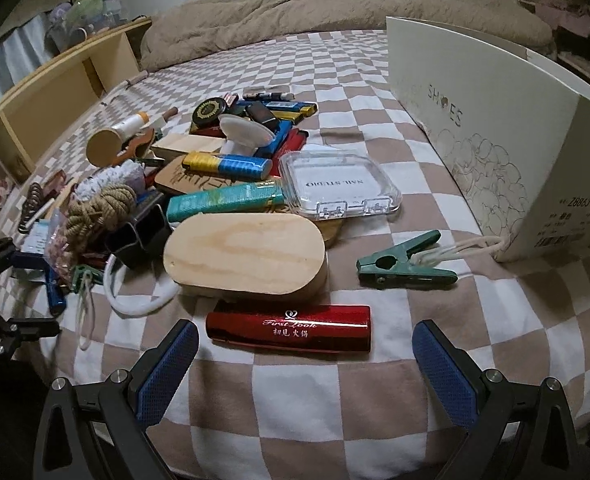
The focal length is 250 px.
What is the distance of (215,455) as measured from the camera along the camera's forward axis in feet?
0.290

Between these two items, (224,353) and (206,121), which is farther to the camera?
(206,121)

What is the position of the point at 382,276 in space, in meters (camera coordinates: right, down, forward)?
(0.043, 0.018, 0.119)

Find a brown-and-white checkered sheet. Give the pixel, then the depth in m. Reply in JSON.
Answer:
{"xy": [329, 73], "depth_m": 0.370}

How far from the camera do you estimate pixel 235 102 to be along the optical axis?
0.309m

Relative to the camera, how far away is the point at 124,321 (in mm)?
137

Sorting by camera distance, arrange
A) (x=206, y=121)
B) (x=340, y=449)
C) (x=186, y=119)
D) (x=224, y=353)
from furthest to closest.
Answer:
(x=186, y=119) > (x=206, y=121) > (x=224, y=353) > (x=340, y=449)

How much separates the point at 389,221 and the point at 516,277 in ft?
0.299

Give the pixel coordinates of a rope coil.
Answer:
[100, 208]

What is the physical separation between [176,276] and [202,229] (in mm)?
29

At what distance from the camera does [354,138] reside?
221 millimetres

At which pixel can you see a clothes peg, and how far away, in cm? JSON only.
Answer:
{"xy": [403, 260], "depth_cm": 12.0}

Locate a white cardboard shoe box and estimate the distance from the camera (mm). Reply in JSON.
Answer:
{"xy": [509, 130], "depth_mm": 89}

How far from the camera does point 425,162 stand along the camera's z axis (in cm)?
18.6

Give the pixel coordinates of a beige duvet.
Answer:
(345, 12)

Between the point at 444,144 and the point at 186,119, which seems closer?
the point at 444,144

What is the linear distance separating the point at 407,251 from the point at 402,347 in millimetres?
50

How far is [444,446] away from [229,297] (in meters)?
0.134

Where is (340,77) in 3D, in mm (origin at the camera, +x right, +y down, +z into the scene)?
(71, -267, 347)

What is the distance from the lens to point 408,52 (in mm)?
195

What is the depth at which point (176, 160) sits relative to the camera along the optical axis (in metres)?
0.213

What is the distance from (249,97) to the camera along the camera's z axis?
32.4cm
